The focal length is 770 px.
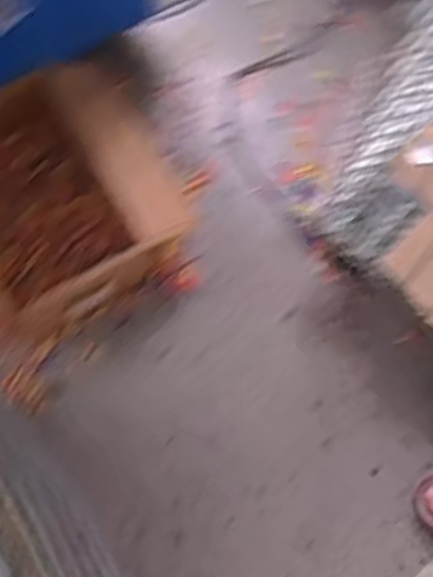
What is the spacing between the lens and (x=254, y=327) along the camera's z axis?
3.958 ft

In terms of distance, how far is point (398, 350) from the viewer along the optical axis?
48.72 inches

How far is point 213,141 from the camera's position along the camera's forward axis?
1.287 meters

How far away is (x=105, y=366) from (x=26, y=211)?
0.286m

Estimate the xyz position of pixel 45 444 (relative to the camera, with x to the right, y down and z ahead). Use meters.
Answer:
(-0.248, 0.227, 1.106)

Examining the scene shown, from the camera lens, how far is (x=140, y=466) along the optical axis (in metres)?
1.138

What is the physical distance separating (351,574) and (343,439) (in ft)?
0.620

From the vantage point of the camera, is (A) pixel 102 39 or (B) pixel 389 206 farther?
(A) pixel 102 39

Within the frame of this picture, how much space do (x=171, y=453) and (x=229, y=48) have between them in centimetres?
70.4

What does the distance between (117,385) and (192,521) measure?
22.7 centimetres

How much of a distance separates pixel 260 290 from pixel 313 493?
31.8 cm

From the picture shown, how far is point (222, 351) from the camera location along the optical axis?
1.184 metres

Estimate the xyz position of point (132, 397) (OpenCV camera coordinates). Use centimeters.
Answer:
(-12.8, 16.4, 115.3)

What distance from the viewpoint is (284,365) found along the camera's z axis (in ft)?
3.924

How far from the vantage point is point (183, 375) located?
1.167 metres

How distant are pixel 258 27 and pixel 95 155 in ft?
1.354

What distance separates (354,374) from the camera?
1.213m

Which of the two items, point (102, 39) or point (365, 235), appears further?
point (102, 39)

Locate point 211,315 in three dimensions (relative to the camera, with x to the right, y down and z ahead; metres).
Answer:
(-0.009, 0.042, 1.203)

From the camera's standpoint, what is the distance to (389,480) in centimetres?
115.8

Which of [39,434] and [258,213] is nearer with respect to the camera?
[39,434]
